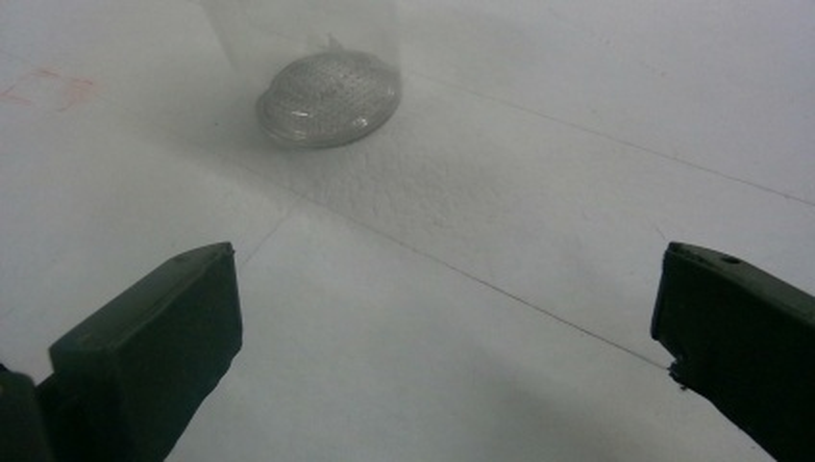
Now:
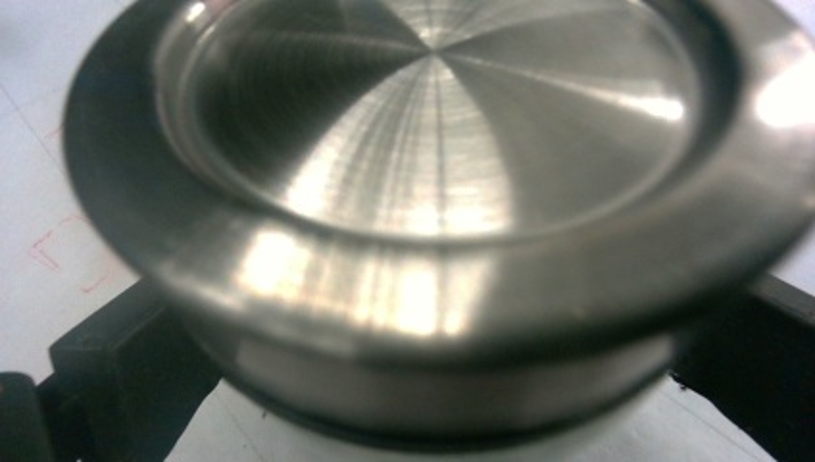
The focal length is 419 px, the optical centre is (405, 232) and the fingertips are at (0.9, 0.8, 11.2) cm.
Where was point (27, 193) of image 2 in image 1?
out of view
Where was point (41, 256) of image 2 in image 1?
[12, 100]
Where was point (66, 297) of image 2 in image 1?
[45, 116]
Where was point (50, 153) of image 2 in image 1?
out of view
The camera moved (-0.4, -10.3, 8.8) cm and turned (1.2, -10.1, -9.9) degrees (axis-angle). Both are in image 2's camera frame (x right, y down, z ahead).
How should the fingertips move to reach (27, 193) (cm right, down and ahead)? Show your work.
Same point in image 1: out of view, so can't triangulate
Depth by eye ≈ 19.4 cm
Right of the camera ≈ -17.7 cm
Down from the camera ≈ -1.8 cm
From the fingertips = (right, down, depth) − fingertips = (-17.7, -1.8, 19.4) − (0.9, 0.8, 11.2) = (-18.6, -2.6, 8.2) cm
If I closed now, would that point be between the fingertips? no
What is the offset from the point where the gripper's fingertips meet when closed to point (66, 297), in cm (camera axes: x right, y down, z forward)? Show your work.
Same point in image 1: (45, 116)
Lens distortion: small
Without the rotation = (45, 116) rotated by (-1.2, 10.1, 9.9) degrees = (179, 91)
Disparity in y = 91 − 297 = -206 px
Pixels from centre = 91 − 232 = -141 px
Depth = (focal length × move down − pixels from centre × move ahead) ÷ disparity = (419 × (-10.3) − (-141) × 8.8) ÷ (-206) = (-4315.7 − (-1240.8)) ÷ (-206) = -3074.9 ÷ (-206) = 14.9 cm
Right of the camera ≈ -12.2 cm
Down from the camera ≈ 2.4 cm
From the fingertips = (right, down, depth) − fingertips = (-12.2, 2.4, 14.9) − (0.9, 0.8, 11.2) = (-13.1, 1.6, 3.7) cm
If I closed now, would that point be between the fingertips? no
